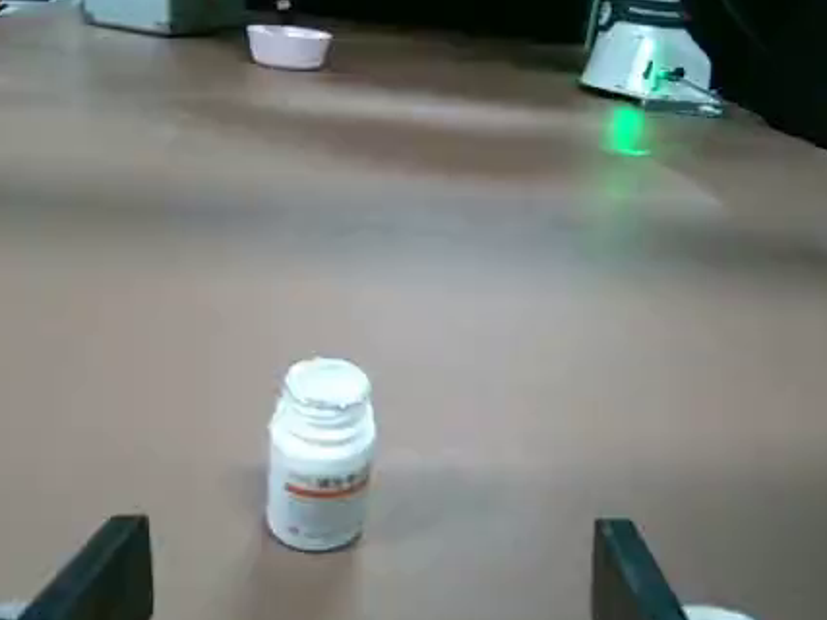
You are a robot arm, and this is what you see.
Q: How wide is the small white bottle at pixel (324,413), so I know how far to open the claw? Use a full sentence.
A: The physical width of the small white bottle at pixel (324,413) comes out to 3.1 centimeters.
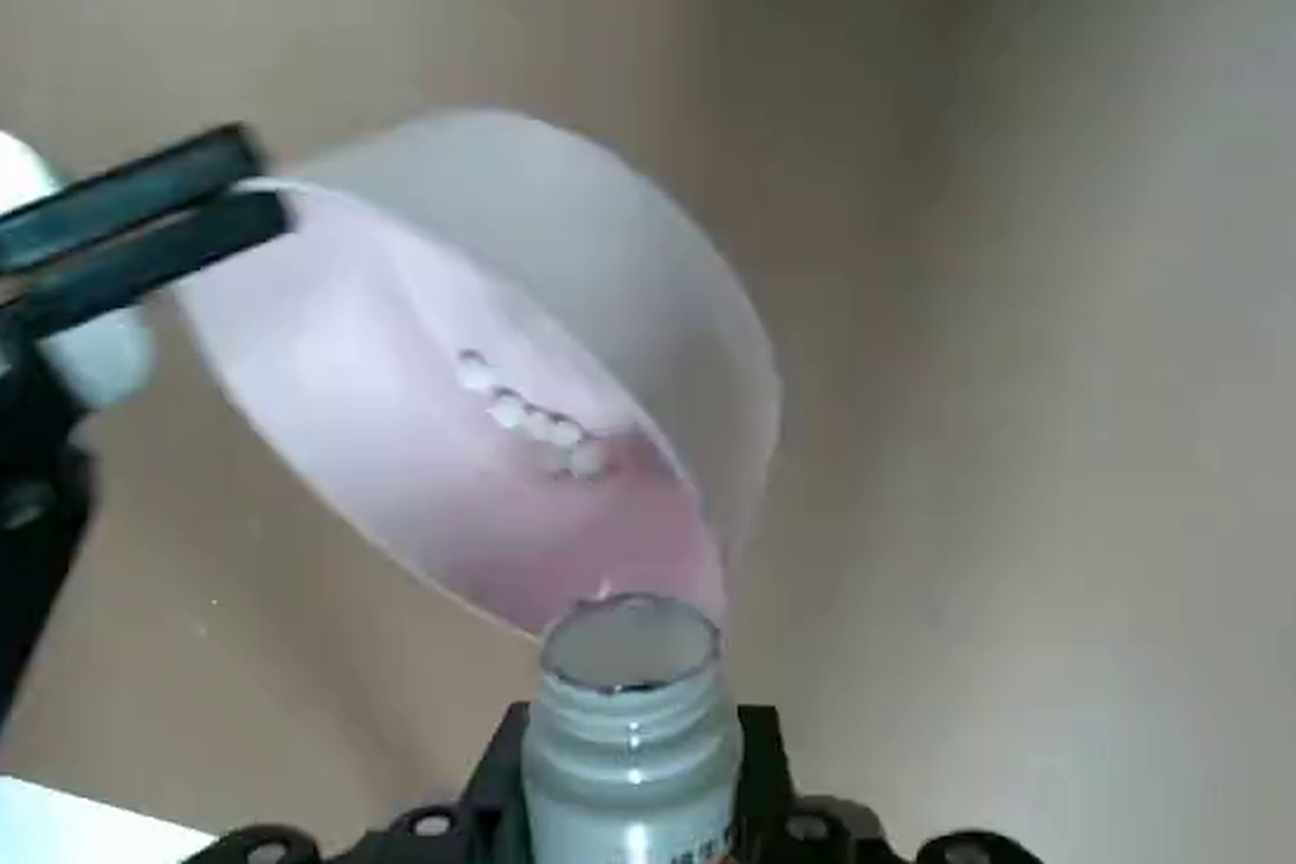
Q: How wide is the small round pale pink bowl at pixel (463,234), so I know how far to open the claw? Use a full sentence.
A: The physical width of the small round pale pink bowl at pixel (463,234) comes out to 11.2 centimeters.
